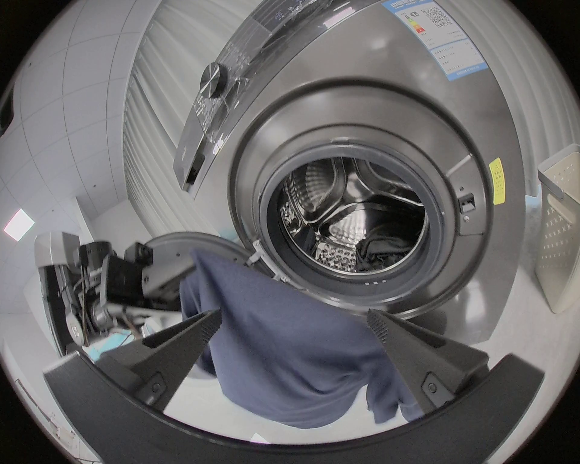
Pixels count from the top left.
What depth does the camera see the surface at (291,278) at?
[1] 0.379 metres [2] 0.173 metres [3] 0.830 metres
Answer: [1] 0.379 metres
From where the camera is, is the surface at (371,211) the more distant one compared to the surface at (289,259)?
[1] No [2] Yes
Answer: [2] Yes
In terms of distance to the camera, which is greater: the surface at (151,219) or the surface at (185,220)?
[1] the surface at (185,220) [2] the surface at (151,219)
Answer: [2] the surface at (151,219)
depth of the surface at (304,132)
[1] 0.071 metres [2] 0.114 metres [3] 0.044 metres [4] 0.183 metres
Answer: [4] 0.183 metres
